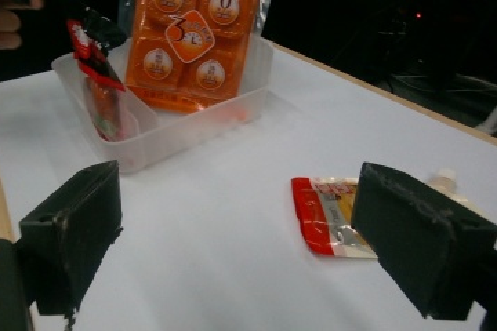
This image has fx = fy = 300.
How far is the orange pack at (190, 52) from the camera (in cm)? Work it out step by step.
True size ≈ 14.3 cm
Endpoints: (132, 44), (244, 60)
Size in the image = √((244 - 132)² + (60 - 44)²) = 113 px
Distance = focal length · true size / size in the image = 300 · 14.3 / 113 = 38.0 cm
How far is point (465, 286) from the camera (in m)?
0.062
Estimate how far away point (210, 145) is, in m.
0.367
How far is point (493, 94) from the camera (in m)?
1.578
